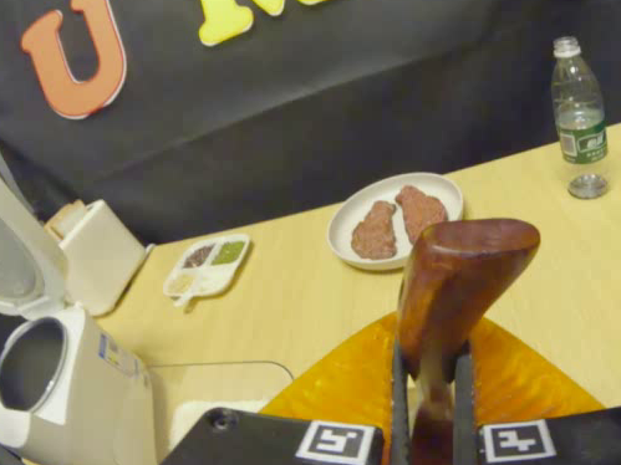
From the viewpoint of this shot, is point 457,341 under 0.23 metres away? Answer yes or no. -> Yes.
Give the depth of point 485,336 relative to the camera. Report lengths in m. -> ~0.122 metres.
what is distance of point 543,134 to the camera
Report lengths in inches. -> ~24.8 inches.
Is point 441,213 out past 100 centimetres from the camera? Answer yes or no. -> No.
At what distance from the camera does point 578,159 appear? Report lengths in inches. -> ~15.0 inches.
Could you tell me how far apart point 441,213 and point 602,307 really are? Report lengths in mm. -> ~266 millimetres.
